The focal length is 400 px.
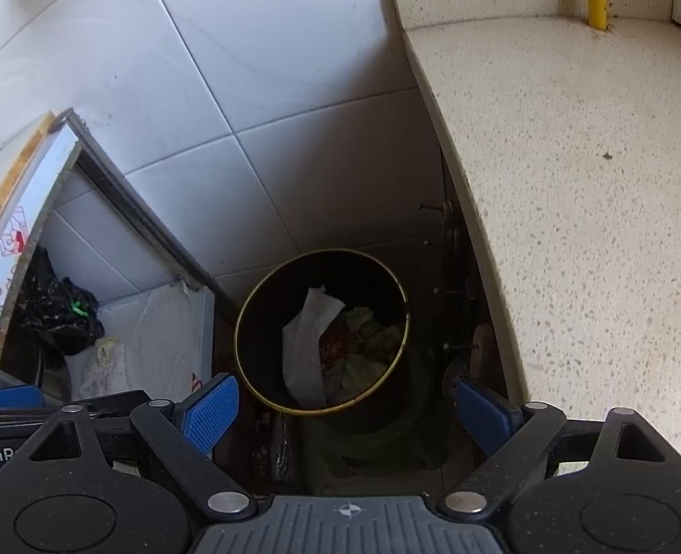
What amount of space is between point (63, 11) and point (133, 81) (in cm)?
12.0

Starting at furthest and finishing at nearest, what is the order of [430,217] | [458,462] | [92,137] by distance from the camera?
[458,462] > [430,217] > [92,137]

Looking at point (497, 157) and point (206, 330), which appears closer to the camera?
point (497, 157)

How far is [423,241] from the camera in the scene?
0.582m

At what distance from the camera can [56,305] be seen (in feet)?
1.814

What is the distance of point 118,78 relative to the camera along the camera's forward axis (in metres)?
0.344

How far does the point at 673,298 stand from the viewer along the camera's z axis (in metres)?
0.127

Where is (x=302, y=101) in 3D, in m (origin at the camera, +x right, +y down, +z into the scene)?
(-0.041, -0.185, 0.396)

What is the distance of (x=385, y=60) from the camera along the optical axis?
35.6 centimetres

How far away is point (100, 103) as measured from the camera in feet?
1.200

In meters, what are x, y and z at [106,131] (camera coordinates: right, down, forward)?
(-0.276, -0.174, 0.396)

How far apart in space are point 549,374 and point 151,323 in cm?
60.8

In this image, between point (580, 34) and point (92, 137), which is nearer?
point (580, 34)

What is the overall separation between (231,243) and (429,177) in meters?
0.298

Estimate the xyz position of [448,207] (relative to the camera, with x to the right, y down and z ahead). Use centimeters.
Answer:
(9.5, -6.2, 34.4)

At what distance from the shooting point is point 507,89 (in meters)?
0.228

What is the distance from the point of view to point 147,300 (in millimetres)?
627

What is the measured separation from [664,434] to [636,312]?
0.167ft

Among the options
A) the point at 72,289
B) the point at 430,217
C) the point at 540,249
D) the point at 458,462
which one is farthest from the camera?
the point at 458,462

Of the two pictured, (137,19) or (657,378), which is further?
(137,19)

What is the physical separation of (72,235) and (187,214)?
0.708 ft

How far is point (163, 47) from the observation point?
325 millimetres

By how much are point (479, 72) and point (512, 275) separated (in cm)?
17.1
